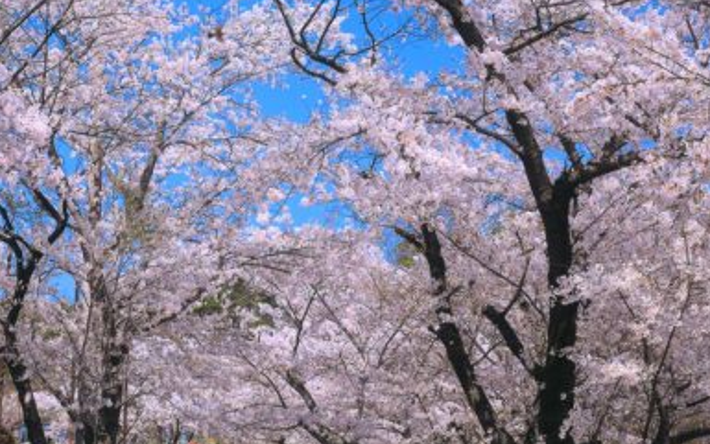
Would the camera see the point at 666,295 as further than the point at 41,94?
No

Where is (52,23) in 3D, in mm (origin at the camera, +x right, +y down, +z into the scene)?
(-2983, -1963, 9753)

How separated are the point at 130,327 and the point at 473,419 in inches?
136

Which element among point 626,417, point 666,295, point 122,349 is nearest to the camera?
point 666,295

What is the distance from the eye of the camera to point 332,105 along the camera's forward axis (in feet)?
28.8

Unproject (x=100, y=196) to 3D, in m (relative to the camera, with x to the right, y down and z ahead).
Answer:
(-2.58, -0.26, 10.14)

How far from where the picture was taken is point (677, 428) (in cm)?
854

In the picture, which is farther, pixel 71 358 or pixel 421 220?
pixel 71 358

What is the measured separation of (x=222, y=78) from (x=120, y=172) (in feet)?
5.04

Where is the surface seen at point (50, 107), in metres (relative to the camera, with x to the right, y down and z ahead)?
(-2.93, -1.10, 9.57)

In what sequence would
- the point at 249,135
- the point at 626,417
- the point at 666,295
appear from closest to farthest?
the point at 666,295, the point at 626,417, the point at 249,135

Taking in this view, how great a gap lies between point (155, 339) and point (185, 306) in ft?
2.61

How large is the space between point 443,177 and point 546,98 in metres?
0.99

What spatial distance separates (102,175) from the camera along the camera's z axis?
10.8m

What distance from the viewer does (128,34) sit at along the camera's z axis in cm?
1058

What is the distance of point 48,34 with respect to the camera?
8.89m

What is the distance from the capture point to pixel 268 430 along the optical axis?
10832 millimetres

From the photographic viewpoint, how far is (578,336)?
769cm

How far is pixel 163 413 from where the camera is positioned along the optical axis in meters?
15.5

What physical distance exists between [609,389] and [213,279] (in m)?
4.14

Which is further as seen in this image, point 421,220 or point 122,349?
point 122,349

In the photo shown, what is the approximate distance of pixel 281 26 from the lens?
37.2ft

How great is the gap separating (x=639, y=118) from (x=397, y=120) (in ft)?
5.44
